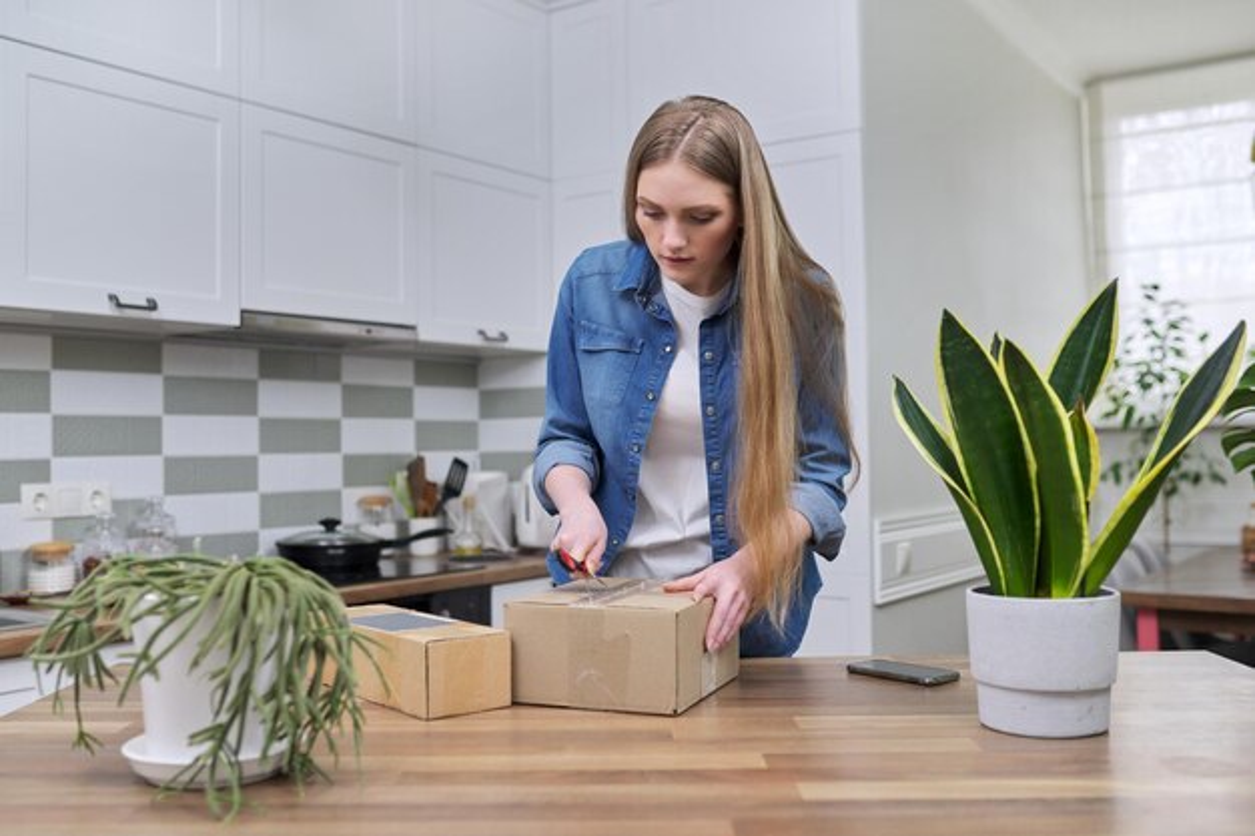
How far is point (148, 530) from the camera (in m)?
2.811
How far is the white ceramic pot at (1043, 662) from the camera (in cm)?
108.6
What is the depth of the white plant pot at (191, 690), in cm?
94.2
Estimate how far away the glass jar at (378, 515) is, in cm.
343.2
